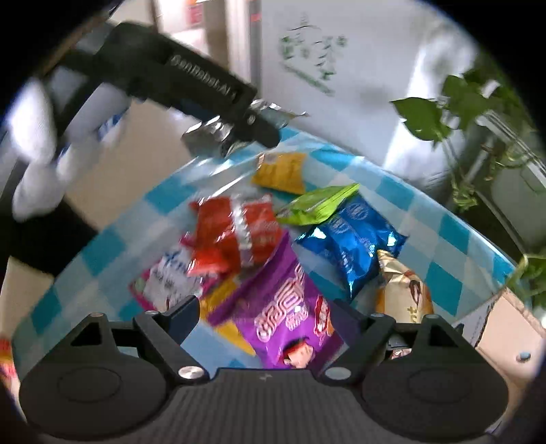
A grasp on the yellow pack near (279, 171) requires a jaw opening of about 58 millimeters.
